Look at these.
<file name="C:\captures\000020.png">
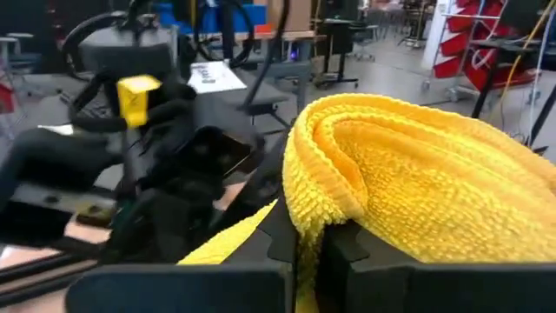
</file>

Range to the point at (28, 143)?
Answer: about 13.6cm
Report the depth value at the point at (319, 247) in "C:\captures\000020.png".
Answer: about 7.7cm
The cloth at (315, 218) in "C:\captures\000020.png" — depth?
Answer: about 7.2cm
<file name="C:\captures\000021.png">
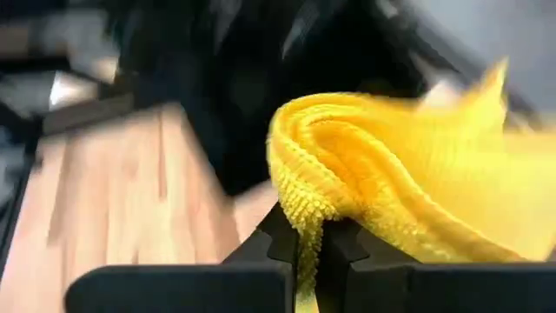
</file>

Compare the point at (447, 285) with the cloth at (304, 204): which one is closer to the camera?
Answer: the point at (447, 285)
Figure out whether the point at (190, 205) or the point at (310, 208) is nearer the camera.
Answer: the point at (310, 208)
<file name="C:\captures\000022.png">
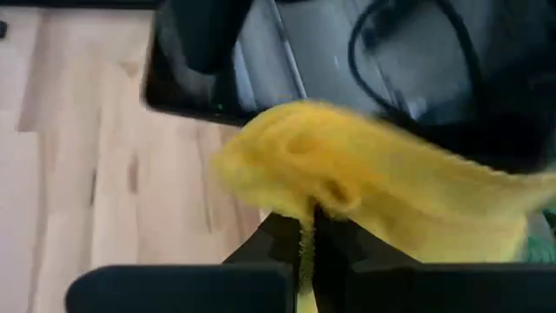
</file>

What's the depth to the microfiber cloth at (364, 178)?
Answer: about 9.6cm
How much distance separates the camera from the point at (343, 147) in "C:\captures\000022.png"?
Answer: about 9.5cm
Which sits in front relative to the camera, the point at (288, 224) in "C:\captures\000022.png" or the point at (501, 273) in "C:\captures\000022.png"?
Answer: the point at (501, 273) in "C:\captures\000022.png"
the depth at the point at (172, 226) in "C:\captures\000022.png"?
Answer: about 31.6cm
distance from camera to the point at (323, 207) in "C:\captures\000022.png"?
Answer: about 8.8cm
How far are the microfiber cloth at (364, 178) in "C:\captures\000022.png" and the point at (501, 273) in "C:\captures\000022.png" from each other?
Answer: about 6.2cm
